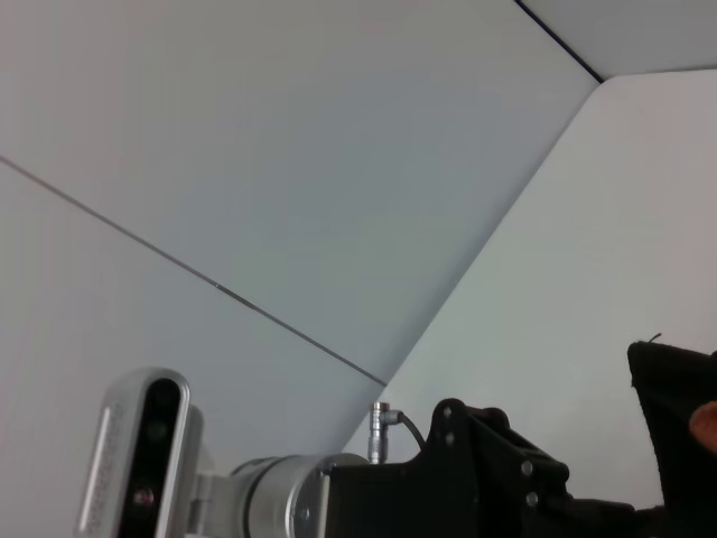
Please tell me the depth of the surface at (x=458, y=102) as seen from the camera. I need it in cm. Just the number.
73.0
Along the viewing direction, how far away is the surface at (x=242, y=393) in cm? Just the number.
72.5
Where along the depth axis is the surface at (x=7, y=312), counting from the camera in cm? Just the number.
63.6
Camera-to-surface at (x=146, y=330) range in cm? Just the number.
67.8
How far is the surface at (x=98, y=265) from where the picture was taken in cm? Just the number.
65.1
